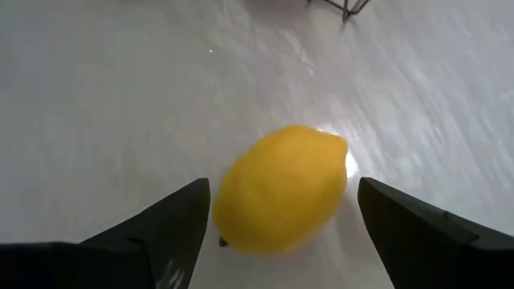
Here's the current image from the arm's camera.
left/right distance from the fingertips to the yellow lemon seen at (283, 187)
Left 2 mm
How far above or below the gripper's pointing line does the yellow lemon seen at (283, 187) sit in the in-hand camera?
Up 8 mm
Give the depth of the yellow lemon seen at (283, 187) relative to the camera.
96 mm
